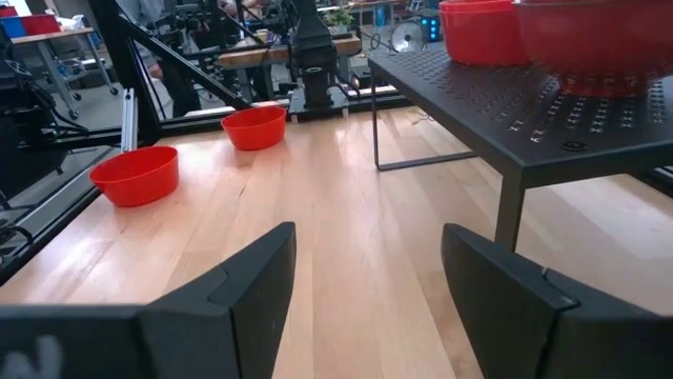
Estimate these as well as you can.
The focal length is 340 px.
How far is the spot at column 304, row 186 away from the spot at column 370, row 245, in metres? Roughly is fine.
~0.17 m
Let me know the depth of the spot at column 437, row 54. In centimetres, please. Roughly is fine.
~39 cm
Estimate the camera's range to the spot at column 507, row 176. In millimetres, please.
~157 mm
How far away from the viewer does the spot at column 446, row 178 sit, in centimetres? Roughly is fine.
~47 cm
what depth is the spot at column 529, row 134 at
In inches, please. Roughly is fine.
~7 in
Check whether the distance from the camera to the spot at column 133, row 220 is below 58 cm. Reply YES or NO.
YES
